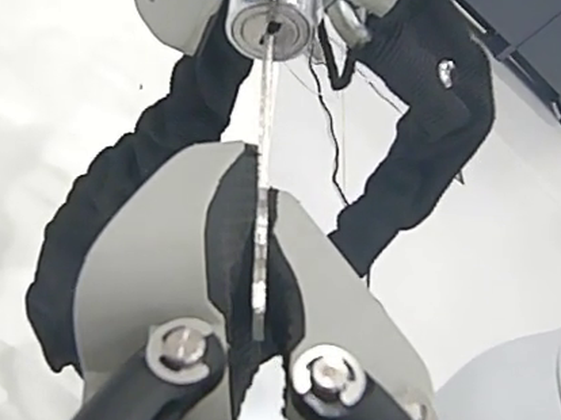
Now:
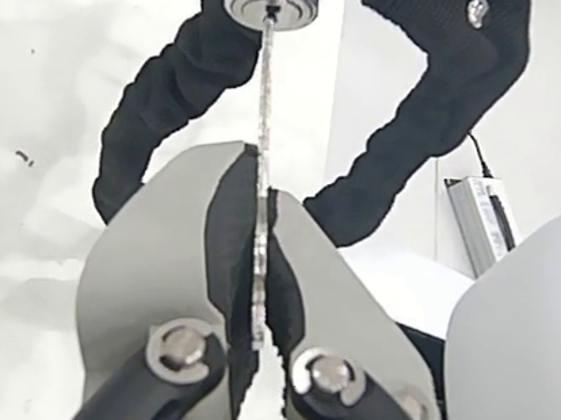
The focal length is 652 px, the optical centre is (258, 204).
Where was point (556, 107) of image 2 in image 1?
[454, 279]
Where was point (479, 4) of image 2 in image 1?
[448, 66]
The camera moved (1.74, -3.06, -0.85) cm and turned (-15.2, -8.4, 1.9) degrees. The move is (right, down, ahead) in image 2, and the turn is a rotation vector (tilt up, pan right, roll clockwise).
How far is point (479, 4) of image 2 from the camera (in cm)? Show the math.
Match in image 1: (448, 66)
Lens distortion: small
Corrected for the turn = (448, 66) rotated by (15.2, 8.4, -1.9) degrees = (576, -155)
Shift in y = -155 - 4 = -159 px
Pixels from centre = -155 - 204 = -359 px
Depth = (focal length * move down - pixels from centre * move ahead) / shift = (652 * (-3.06) - (-359) * (-0.85)) / (-159) = (-1995.12 - 305.15) / (-159) = -2300.27 / (-159) = 14.5 cm
